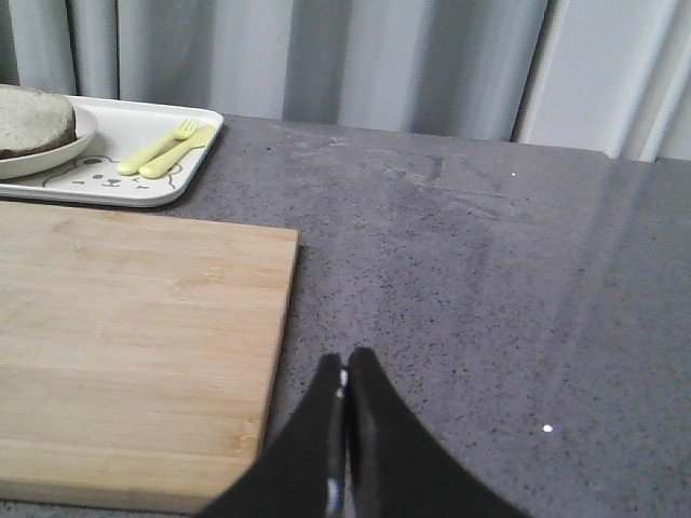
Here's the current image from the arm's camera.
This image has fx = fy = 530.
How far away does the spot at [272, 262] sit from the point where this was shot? roughly 381 mm
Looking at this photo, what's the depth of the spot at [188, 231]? roughly 408 mm
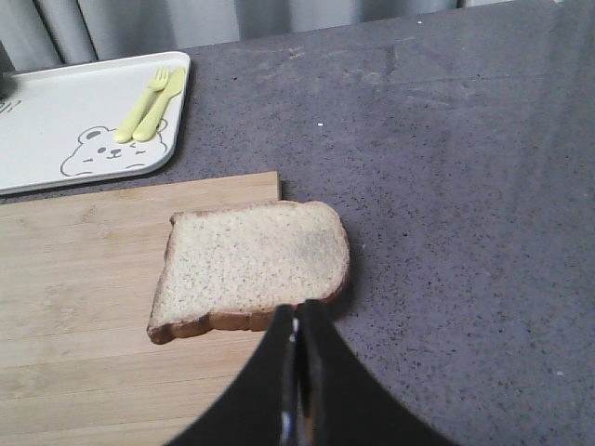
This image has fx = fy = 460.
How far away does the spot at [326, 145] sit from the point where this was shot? roughly 473 mm
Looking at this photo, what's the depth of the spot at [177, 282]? roughly 325 mm
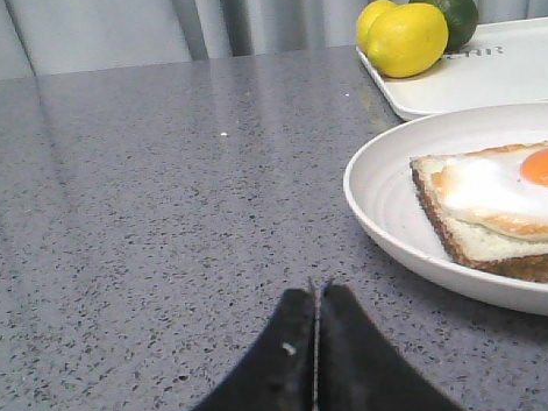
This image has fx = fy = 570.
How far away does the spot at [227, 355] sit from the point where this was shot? roughly 223 mm
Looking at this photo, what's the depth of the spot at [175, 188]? roughly 370 mm
